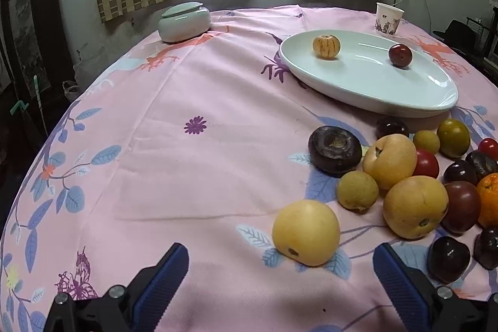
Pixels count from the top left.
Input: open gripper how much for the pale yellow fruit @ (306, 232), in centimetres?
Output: roughly 3.9cm
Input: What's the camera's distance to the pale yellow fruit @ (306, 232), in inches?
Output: roughly 4.6in
